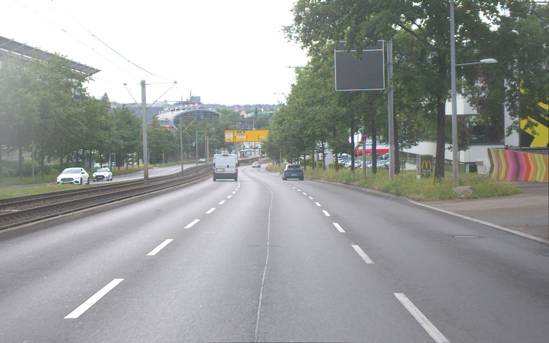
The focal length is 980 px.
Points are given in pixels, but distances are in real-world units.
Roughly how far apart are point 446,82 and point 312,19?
5777mm

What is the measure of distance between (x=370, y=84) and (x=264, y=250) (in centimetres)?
3276

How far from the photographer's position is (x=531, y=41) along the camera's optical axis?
1371 inches

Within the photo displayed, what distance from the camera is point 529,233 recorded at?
19.2m

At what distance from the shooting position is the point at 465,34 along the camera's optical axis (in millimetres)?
37679

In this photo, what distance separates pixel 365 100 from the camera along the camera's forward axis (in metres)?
56.7

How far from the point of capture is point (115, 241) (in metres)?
17.5

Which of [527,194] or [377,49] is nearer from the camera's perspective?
[527,194]

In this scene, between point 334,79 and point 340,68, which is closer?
point 340,68

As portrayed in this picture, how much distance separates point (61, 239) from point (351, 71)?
31598 mm

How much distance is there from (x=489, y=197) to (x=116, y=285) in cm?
2260

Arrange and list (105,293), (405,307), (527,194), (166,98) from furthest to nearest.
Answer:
(166,98) > (527,194) > (105,293) > (405,307)

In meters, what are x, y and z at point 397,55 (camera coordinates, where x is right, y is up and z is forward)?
(6.08, 5.45, 47.86)

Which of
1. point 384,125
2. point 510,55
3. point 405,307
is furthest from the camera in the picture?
point 384,125

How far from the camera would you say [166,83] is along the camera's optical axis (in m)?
70.0

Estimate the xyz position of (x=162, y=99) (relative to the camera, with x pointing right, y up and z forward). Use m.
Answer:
(-7.81, 4.83, 69.65)

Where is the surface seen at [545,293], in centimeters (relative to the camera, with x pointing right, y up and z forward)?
(311, -142, 1116)

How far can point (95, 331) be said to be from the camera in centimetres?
861

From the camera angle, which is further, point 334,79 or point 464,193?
point 334,79

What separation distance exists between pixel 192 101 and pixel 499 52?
3646 centimetres

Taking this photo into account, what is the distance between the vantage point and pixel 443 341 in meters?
8.17

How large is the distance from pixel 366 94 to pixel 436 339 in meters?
45.1

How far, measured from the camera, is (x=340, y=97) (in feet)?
190
